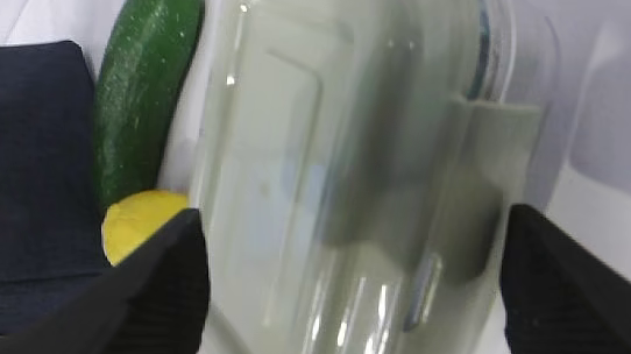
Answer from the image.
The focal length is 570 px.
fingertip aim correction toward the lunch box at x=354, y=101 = 0.0 inches right, 1.2 inches up
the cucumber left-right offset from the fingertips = 4.2 inches left
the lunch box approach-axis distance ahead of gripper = 0.3 inches
